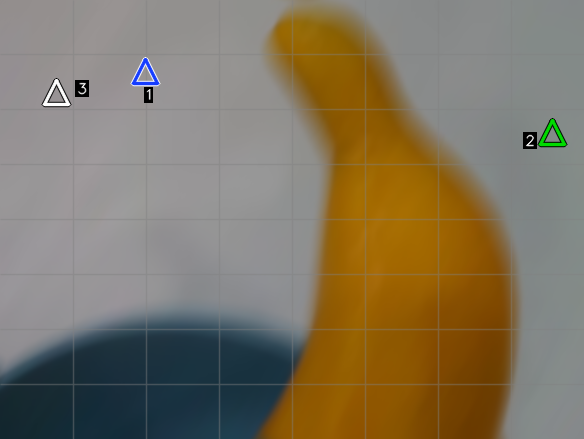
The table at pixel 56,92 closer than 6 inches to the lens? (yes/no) no
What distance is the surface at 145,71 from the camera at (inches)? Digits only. 14.2
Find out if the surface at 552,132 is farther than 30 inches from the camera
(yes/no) no
